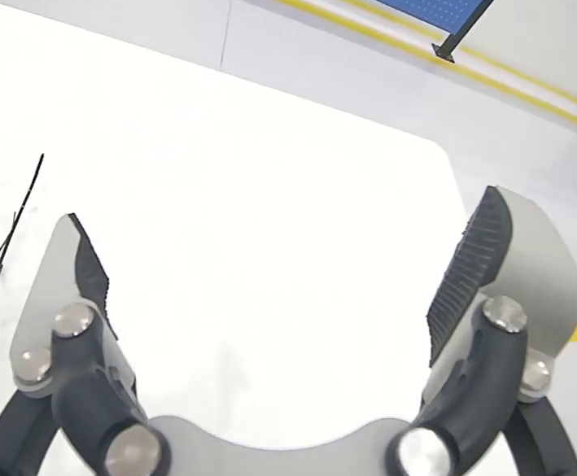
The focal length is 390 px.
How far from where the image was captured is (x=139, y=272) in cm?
35.3

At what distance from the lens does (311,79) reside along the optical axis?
167.1 cm

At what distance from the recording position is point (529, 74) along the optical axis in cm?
243.8

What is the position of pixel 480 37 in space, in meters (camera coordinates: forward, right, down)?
(2.204, 1.155, -1.184)

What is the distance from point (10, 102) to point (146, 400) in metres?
0.305

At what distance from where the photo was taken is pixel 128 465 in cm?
5.9

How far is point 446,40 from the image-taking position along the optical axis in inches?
86.63

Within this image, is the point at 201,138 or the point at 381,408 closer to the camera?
the point at 381,408

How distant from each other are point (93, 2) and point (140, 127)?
1.264m

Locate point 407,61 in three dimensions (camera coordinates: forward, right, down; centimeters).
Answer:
(206.2, 64.8, -95.7)

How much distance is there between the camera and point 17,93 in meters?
0.380

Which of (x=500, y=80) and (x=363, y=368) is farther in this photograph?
(x=500, y=80)

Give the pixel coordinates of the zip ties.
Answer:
[1, 254]

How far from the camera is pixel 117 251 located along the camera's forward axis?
354 mm

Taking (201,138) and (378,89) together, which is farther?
(378,89)

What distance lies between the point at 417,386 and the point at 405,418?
3.3 cm

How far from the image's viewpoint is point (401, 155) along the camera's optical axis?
572 mm

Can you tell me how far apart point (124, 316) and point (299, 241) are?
0.591ft
